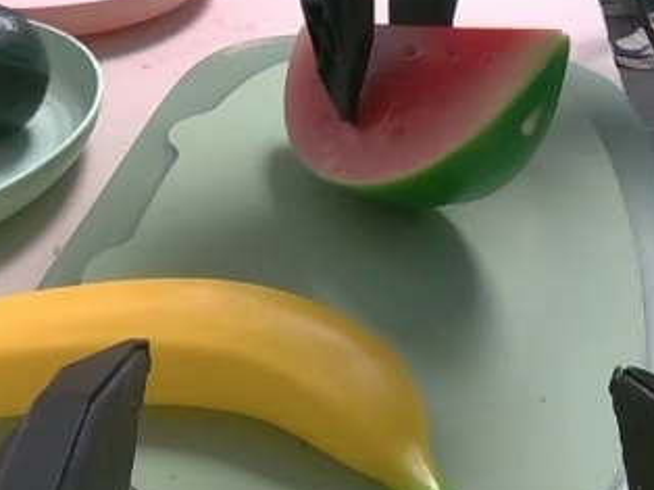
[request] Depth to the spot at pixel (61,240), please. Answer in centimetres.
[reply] Close to 29.3 centimetres.
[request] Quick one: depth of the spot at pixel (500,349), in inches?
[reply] The depth is 9.5 inches.
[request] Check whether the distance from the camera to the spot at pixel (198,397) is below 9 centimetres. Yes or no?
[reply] no
